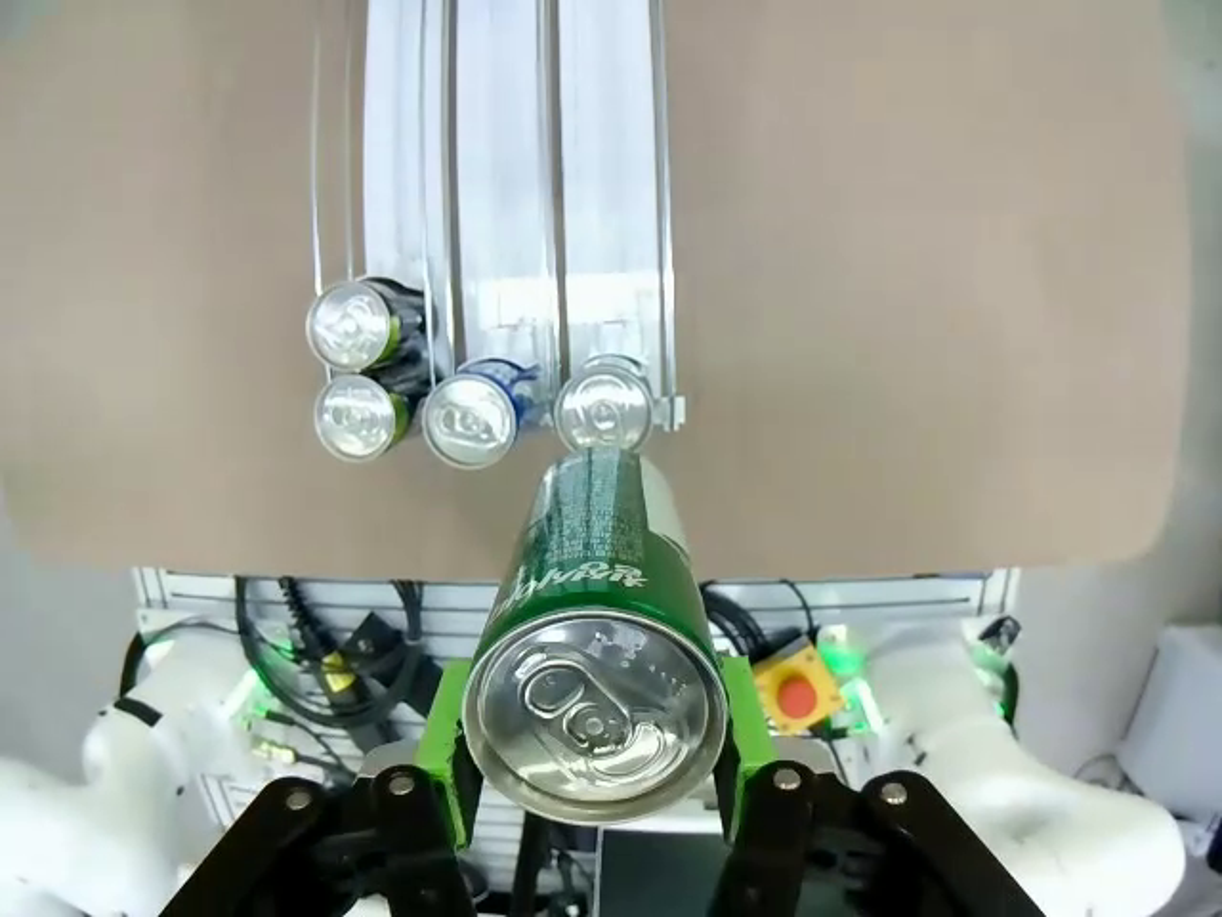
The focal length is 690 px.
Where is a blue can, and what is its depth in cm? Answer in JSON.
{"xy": [478, 409], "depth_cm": 36.1}
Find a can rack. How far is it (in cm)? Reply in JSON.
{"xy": [503, 123], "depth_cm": 44.4}
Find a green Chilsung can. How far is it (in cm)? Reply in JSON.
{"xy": [596, 715], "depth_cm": 11.4}
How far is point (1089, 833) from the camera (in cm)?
36.5
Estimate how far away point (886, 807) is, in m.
0.092
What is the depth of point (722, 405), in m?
0.496
